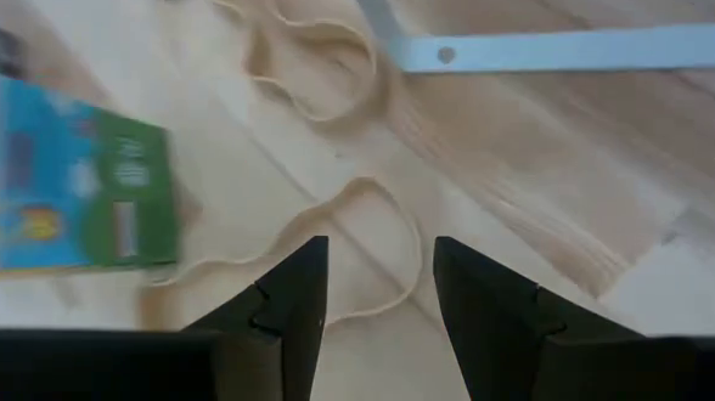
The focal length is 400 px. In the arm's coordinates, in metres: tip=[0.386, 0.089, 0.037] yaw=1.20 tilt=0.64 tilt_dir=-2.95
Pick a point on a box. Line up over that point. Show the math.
Box: pixel (65, 190)
Spot straight below the gripper: (418, 252)
Error right in the image ≈ -0.121 m
Error up in the image ≈ 0.023 m
Image right, in the arm's axes = (cos(yaw), sin(yaw)) = (cos(1.20), sin(1.20)) = (0.362, 0.932)
Image up, in the arm's axes = (-sin(yaw), cos(yaw)) = (-0.932, 0.362)
Move = error right × image right + error up × image up = -0.121 × (0.362, 0.932) + 0.023 × (-0.932, 0.362) = (-0.065, -0.104) m
New position = tip + move = (0.386, 0.089) + (-0.065, -0.104) = (0.321, -0.015) m
Length of the move = √((-0.065)² + (-0.104)²) = 0.123 m
Lined up already (within 0.02 m)? 0.123 ≥ 0.02, so no
